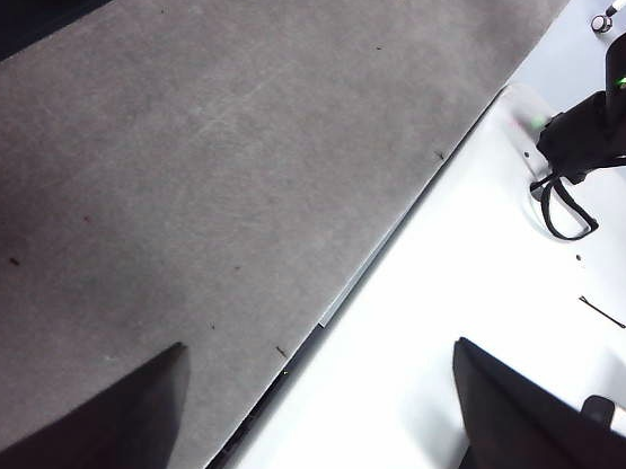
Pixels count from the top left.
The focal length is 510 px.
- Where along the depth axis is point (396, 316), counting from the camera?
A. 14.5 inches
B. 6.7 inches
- A
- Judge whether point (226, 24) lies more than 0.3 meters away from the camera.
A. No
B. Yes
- B
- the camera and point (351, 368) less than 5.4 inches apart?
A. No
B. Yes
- A
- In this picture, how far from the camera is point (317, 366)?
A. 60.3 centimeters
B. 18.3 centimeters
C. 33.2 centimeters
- C
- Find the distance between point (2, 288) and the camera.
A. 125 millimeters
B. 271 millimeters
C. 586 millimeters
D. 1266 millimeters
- B
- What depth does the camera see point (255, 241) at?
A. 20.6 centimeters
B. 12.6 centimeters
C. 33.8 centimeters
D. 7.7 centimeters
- C
